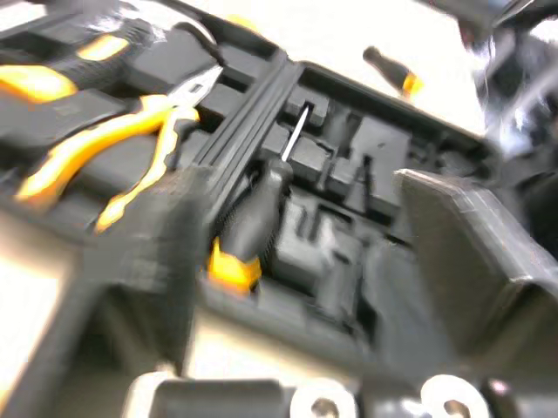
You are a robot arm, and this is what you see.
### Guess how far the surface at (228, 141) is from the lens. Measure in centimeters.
It's 22.1 cm away.

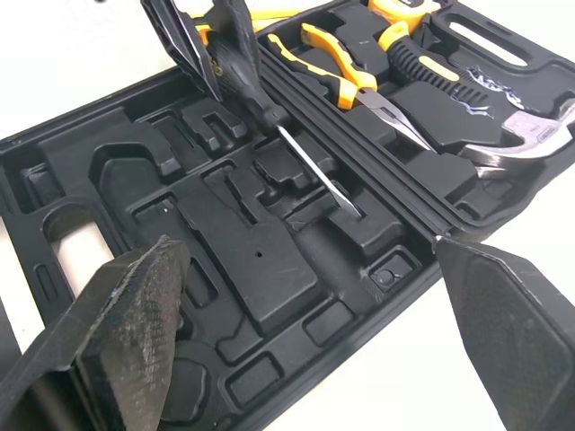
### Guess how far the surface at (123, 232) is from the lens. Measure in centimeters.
It's 19.9 cm away.

